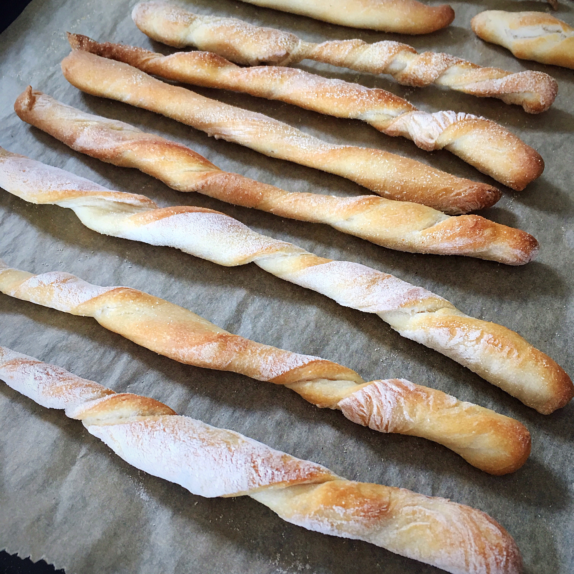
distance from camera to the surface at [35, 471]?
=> 12.4in.
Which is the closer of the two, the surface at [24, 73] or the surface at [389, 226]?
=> The surface at [389, 226].
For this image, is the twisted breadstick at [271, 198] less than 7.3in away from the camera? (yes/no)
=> No.
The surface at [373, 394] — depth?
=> 12.0in.
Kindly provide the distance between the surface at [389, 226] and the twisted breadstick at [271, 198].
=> 2.3in.
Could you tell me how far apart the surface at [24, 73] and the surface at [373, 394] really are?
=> 10.8in.
